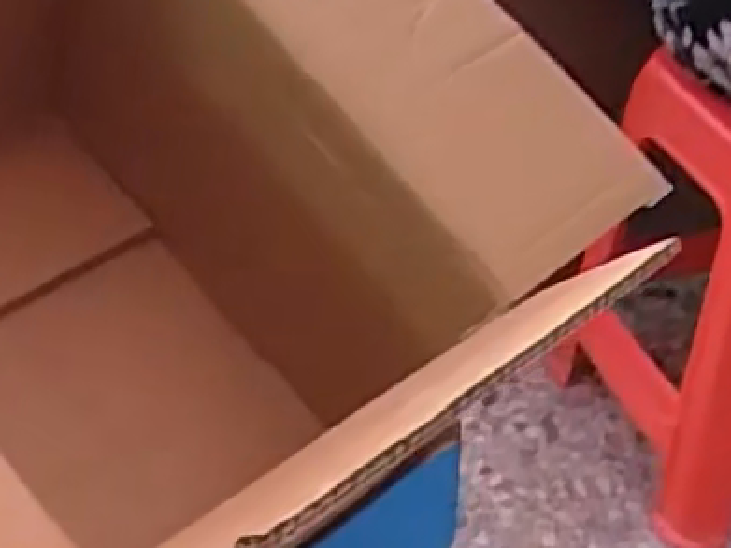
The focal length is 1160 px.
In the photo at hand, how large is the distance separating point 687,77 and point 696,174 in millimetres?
109

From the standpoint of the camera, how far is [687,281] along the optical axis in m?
1.779

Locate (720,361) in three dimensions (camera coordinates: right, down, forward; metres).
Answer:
(0.380, 0.094, 1.219)

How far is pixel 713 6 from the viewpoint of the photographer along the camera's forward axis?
1.108 meters

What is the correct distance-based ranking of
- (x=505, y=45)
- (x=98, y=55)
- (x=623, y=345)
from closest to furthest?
(x=505, y=45)
(x=98, y=55)
(x=623, y=345)

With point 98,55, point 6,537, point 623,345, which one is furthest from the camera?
point 623,345

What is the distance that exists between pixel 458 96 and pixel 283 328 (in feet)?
0.763

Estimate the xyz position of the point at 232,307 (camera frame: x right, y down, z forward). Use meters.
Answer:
(-0.101, 0.026, 0.887)

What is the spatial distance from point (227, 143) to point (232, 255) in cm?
11.6

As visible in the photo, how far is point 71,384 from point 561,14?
829 millimetres

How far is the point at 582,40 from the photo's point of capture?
1.421 m

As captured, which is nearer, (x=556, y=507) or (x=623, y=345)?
(x=556, y=507)

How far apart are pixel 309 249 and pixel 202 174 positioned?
0.092 metres

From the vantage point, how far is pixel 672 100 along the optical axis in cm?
124.1

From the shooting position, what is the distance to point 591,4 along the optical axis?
1.345 metres

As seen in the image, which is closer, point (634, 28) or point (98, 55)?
point (98, 55)

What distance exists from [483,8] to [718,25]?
1.655 ft

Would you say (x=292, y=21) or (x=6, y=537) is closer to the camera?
(x=6, y=537)

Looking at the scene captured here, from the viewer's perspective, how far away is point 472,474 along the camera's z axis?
141.9cm

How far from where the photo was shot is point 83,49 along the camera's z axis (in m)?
0.757

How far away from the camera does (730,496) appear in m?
1.285

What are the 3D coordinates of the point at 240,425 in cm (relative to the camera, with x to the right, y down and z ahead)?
(-7.9, 9.6, 74.0)

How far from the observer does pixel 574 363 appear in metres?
1.584
